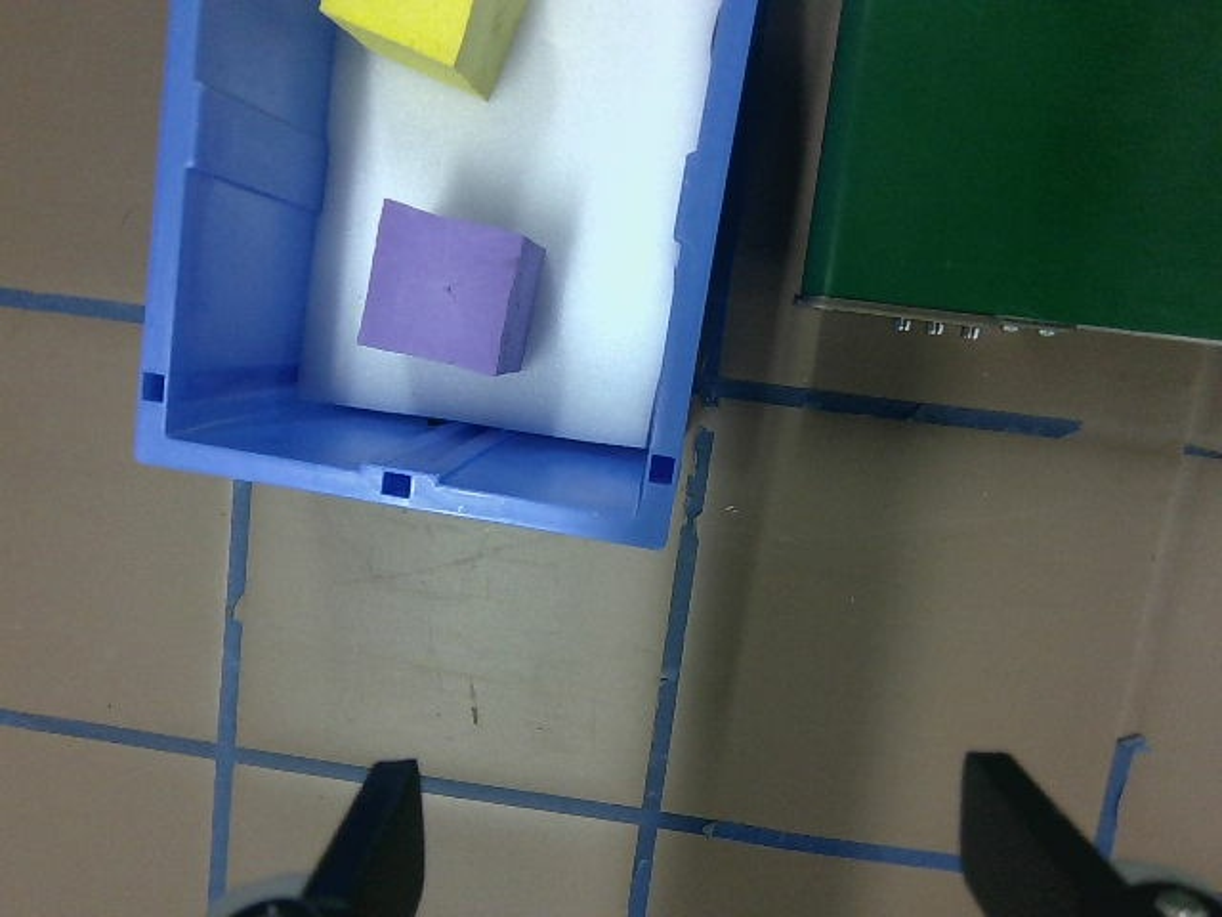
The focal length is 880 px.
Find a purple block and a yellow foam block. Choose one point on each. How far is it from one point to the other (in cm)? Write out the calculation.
Purple block: pixel (451, 281), depth ≈ 36.0 cm
Yellow foam block: pixel (455, 39), depth ≈ 35.0 cm
Offset in the image plane ≈ 9.4 cm
Depth offset = 36.0 − 35.0 = 1.0 cm
Distance = √(offset in the image plane² + depth offset²) = √(9.4² + 1.0²) = 9.5 cm
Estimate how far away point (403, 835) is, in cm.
12.9
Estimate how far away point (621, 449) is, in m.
0.433
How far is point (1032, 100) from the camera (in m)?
0.353
